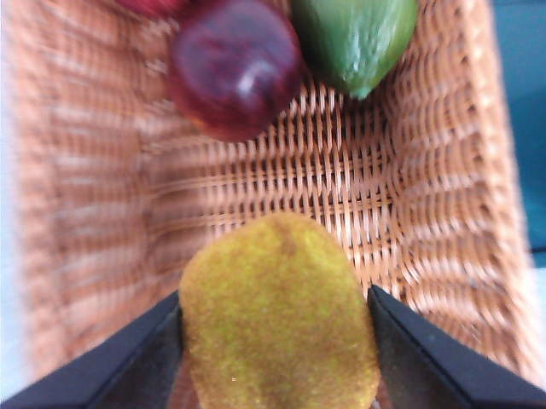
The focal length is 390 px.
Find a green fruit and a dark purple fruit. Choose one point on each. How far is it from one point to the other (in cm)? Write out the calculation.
Green fruit: at (354, 37), depth ≈ 17.0 cm
Dark purple fruit: at (235, 68), depth ≈ 15.7 cm
Gap in the image plane ≈ 5.4 cm
Depth gap = 17.0 − 15.7 = 1.3 cm
Total distance = √(gap in the image plane² + depth gap²) = √(5.4² + 1.3²) = 5.6 cm
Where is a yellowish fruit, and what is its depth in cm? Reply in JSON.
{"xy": [278, 315], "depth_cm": 10.1}
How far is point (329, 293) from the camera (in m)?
0.103
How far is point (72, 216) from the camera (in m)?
0.165
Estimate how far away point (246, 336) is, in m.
0.101
